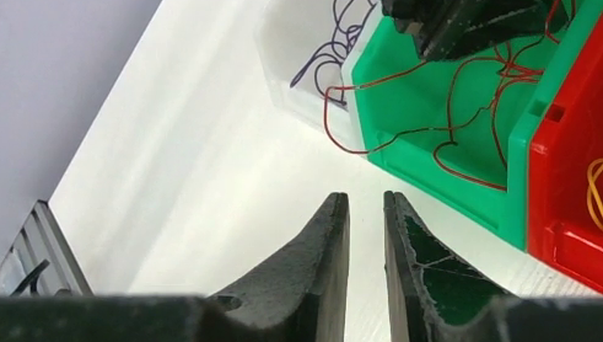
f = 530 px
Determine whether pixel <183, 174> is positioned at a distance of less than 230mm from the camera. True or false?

False.

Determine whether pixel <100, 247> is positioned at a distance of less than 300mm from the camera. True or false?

False.

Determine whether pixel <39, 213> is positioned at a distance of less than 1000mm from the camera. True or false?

True.

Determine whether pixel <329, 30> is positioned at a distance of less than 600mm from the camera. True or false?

True.

